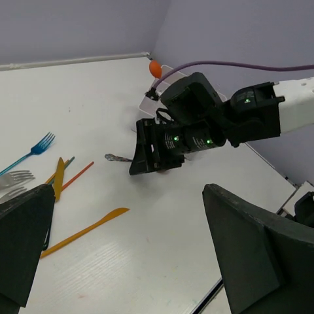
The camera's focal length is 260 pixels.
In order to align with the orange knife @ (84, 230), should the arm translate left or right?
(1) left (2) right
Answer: (1) left
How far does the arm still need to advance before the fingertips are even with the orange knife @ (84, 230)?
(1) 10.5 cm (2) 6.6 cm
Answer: (1) 10.5 cm
